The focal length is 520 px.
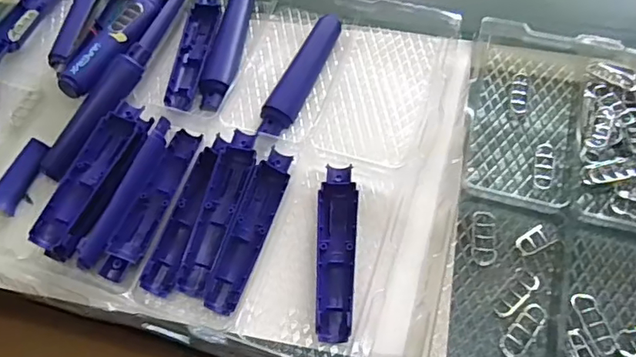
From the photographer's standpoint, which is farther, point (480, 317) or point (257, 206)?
point (257, 206)

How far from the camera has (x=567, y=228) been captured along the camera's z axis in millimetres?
481

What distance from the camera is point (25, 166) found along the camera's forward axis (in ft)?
1.78

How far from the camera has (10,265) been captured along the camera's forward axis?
49.3 centimetres

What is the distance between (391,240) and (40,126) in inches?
16.19

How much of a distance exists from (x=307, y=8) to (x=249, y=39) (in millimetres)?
85

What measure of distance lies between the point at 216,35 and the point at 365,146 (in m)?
0.23

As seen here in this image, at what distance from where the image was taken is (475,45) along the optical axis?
59.0 cm

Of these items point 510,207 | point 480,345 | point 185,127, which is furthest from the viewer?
point 185,127

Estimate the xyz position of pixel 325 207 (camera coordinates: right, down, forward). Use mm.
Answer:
(7, 28, 505)

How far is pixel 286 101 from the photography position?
0.57m

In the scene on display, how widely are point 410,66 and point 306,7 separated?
0.506 feet

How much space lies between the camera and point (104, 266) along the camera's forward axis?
484mm

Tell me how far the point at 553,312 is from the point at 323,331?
201 millimetres

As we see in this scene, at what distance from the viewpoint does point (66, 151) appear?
0.54 meters

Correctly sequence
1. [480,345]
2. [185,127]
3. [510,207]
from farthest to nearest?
[185,127]
[510,207]
[480,345]

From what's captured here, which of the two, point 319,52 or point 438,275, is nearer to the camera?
point 438,275

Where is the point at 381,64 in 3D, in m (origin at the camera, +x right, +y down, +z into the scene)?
(0.073, -0.131, 0.594)

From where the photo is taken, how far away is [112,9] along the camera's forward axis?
0.64 meters

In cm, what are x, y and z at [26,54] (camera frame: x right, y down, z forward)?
(-35.0, -14.9, 62.4)

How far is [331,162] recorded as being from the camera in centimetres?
54.0

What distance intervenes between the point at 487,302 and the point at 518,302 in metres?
0.03
